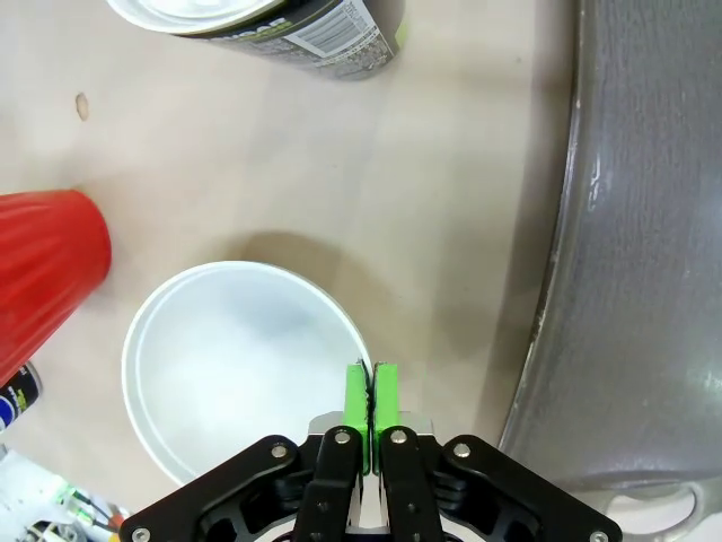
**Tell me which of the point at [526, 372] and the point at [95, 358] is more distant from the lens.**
the point at [95, 358]

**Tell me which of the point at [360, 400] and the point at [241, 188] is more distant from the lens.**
the point at [241, 188]

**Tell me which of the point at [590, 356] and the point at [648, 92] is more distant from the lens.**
the point at [590, 356]

